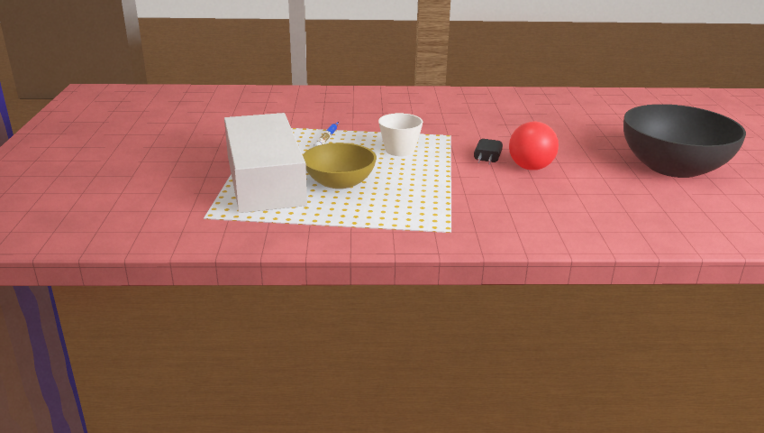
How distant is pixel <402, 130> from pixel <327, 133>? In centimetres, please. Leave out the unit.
11.2
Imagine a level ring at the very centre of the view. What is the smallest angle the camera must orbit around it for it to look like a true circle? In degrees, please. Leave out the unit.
61
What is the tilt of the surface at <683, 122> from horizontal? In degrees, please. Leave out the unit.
69
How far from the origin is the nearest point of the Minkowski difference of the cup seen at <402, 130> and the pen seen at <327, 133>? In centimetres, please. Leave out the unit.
7.3
